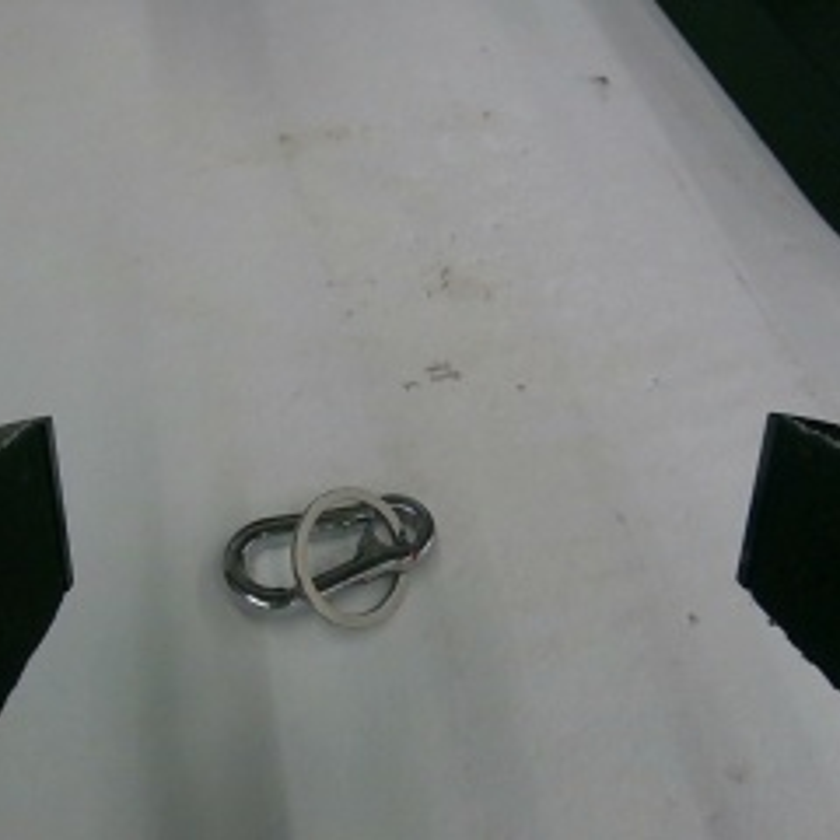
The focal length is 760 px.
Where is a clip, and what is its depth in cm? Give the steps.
Pixel: (344, 512)
Endpoints: (236, 533), (411, 568)
Apparent size = sqrt((411 - 236)^2 + (568 - 533)^2) = 178 px
Real size: about 4.0 cm
Depth = focal length * real size / apparent size = 760 * 4.0 / 178 = 17.1 cm
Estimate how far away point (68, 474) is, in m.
0.181
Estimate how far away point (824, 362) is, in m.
0.212
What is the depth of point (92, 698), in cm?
15.6
